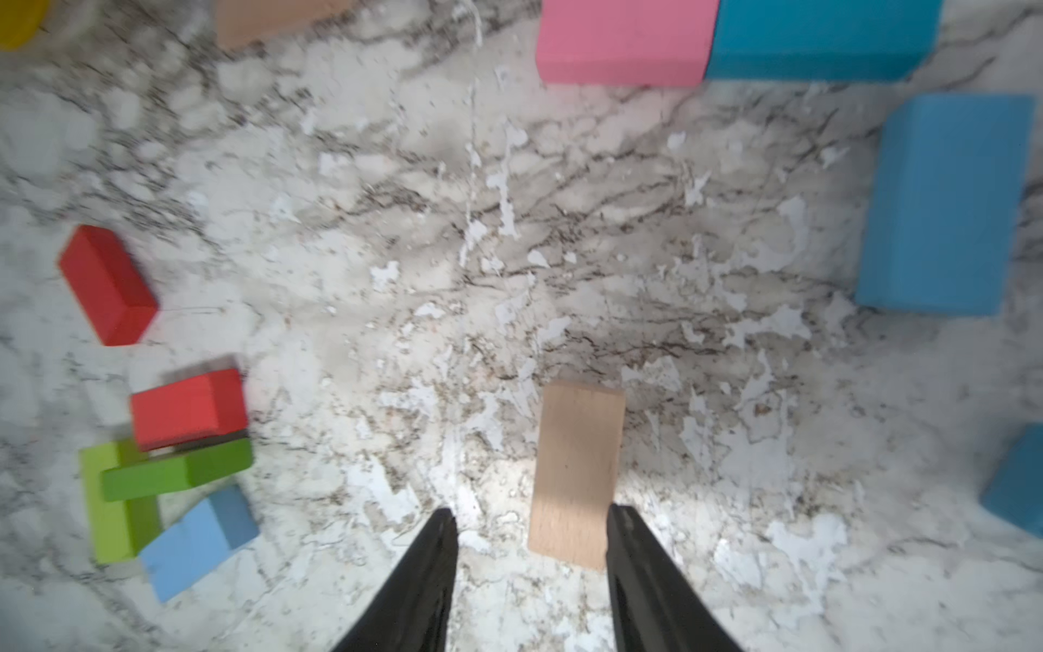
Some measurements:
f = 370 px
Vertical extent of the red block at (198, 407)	1.5cm
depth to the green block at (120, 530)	19.6cm
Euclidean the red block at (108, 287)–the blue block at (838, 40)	33.6cm
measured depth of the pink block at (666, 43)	12.4cm
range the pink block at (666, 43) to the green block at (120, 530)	33.6cm
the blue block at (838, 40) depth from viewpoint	11.2cm
